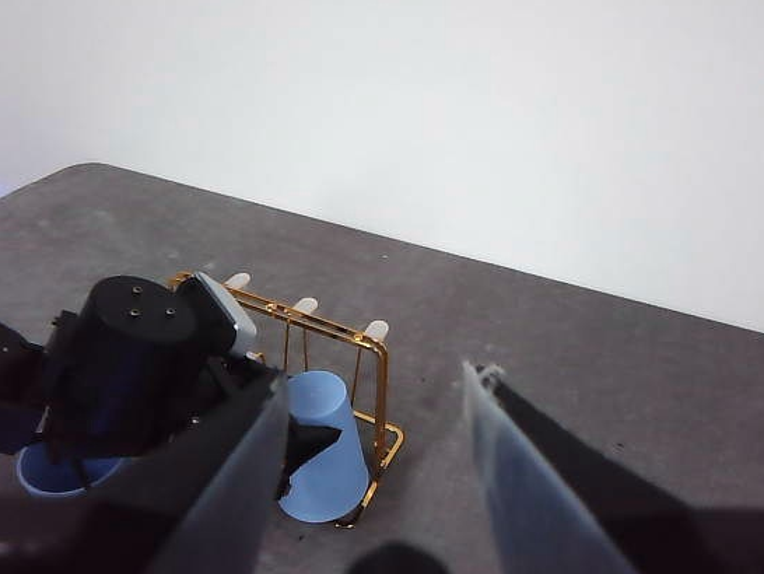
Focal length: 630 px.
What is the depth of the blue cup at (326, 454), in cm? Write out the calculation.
Physical span ≈ 12.6 cm
Opposite edges: (322, 521), (332, 374)
Span in pixels = √((332 - 322)² + (521 - 374)²) = 147 px
Distance = focal length × physical span / span in pixels = 630 × 12.6 / 147 = 54.0 cm
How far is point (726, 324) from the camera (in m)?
0.859
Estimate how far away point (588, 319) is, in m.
0.851
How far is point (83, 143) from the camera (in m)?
1.134
